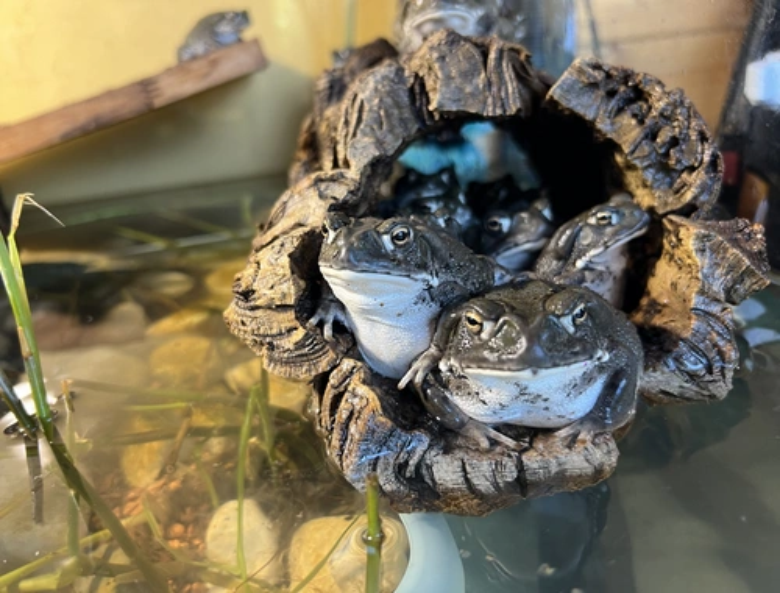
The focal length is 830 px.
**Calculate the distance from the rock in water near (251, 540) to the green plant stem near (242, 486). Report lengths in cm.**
Around 3.2 centimeters

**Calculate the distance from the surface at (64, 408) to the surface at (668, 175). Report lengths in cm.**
Around 31.4 centimeters

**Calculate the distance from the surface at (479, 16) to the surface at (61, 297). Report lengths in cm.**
Around 32.0 centimeters

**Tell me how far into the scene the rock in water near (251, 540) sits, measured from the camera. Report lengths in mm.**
Around 346 millimeters

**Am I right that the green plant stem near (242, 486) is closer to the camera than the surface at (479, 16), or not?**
Yes

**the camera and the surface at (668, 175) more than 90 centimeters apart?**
No

